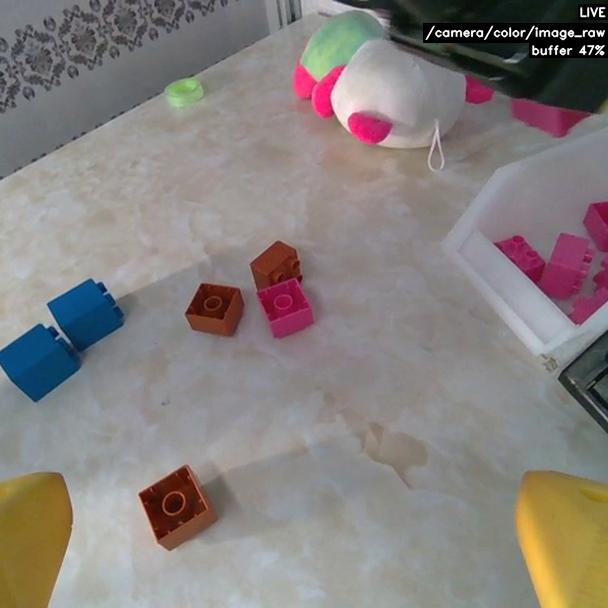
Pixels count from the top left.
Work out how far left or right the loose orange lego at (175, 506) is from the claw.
6.6 cm to the left

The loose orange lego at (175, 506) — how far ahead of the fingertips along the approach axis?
13.6 cm

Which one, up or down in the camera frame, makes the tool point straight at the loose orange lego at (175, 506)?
down

